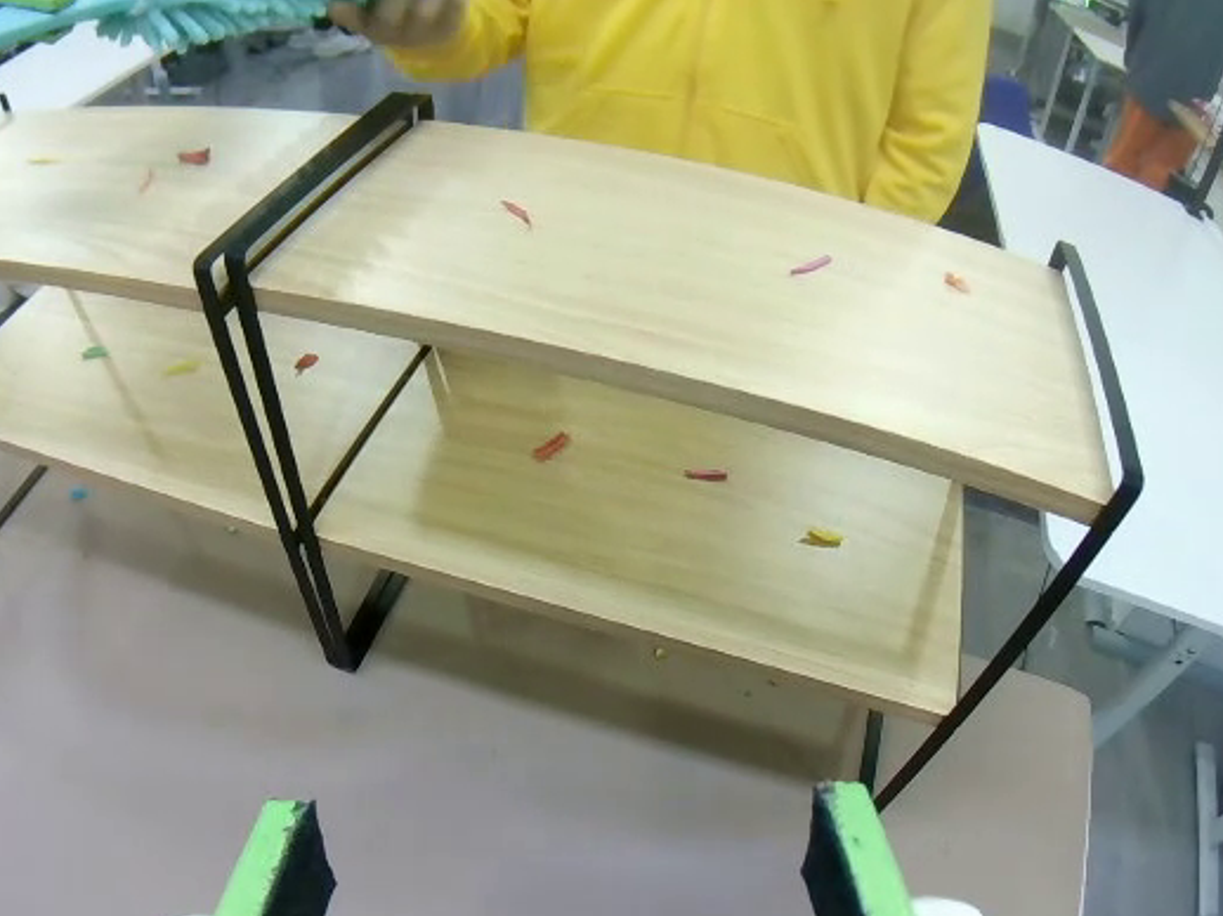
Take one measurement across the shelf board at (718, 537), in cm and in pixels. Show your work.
Physical span ≈ 39.4 cm
Endpoints: (372, 439), (960, 607)
Apparent span = √((960 − 372)² + (607 − 439)²) = 612 px
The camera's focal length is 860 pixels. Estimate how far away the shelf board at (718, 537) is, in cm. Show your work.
Depth = focal length × physical span ÷ apparent span = 860 × 39.4 ÷ 612 = 55.4 cm
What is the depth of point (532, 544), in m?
0.507
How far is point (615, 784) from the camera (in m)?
0.586
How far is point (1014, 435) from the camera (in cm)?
31.9
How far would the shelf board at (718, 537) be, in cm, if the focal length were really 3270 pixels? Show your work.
Depth = focal length × physical span ÷ apparent span = 3270 × 39.4 ÷ 612 = 210.5 cm
